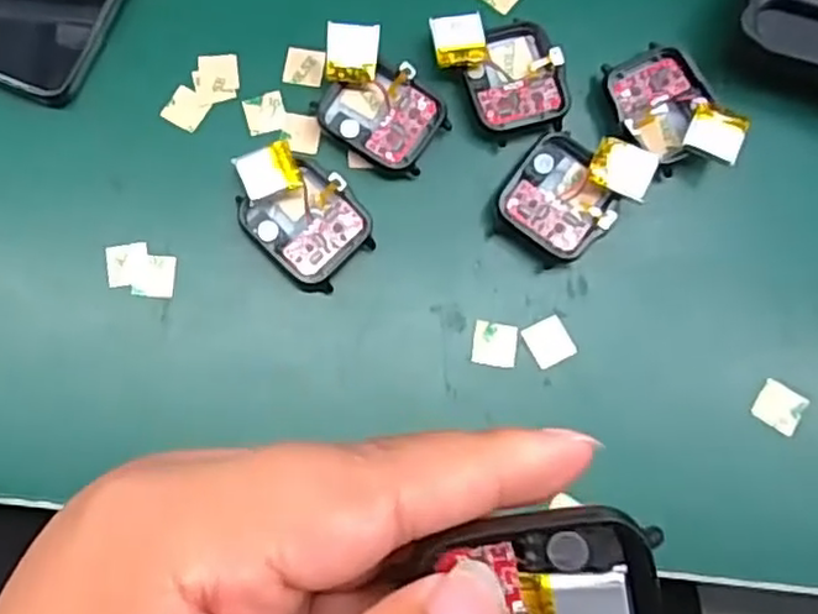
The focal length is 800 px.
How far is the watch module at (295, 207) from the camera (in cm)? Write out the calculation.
Opposite edges: (233, 158), (339, 269)
Real size ≈ 5.7 cm
Size in pixels = √((339 - 233)² + (269 - 158)²) = 153 px
Distance from the camera = focal length · real size / size in pixels = 800 · 5.7 / 153 = 29.8 cm
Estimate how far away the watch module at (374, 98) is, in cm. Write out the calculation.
Opposite edges: (327, 22), (429, 143)
Real size ≈ 6.1 cm
Size in pixels = √((429 - 327)² + (143 - 22)²) = 158 px
Distance from the camera = focal length · real size / size in pixels = 800 · 6.1 / 158 = 30.9 cm
